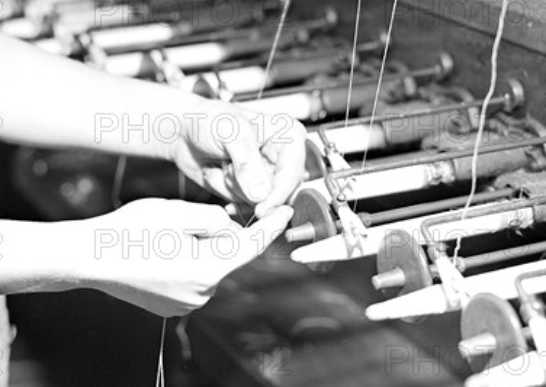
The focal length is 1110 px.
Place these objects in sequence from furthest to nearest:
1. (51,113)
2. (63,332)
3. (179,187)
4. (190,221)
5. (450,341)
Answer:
(63,332)
(179,187)
(450,341)
(51,113)
(190,221)

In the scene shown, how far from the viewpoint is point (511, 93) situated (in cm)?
119

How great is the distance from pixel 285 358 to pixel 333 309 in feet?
0.52

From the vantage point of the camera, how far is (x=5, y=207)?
2396 mm

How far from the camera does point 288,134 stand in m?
1.03

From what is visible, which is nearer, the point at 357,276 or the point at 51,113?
the point at 51,113

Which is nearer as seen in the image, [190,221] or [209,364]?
[190,221]

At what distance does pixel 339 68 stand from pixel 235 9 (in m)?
0.30

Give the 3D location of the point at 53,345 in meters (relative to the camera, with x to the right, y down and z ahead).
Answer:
(-0.46, 0.32, 2.29)

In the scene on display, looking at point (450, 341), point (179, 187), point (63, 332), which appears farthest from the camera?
point (63, 332)

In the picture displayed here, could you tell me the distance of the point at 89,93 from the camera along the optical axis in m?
1.15

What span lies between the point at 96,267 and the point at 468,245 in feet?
1.44

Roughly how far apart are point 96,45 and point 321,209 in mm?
593

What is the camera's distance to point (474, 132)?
117 cm

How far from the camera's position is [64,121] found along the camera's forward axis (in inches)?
45.6

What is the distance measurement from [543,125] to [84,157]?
1339 millimetres

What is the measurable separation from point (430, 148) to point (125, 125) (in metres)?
0.32

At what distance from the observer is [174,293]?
0.85 meters

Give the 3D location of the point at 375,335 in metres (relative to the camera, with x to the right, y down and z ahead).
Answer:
(0.15, 0.21, 1.61)

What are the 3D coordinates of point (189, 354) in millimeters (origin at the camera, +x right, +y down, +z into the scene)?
(-125, 242, 1663)

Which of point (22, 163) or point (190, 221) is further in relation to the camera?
point (22, 163)

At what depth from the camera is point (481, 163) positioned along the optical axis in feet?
3.53

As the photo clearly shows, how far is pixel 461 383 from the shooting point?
149cm
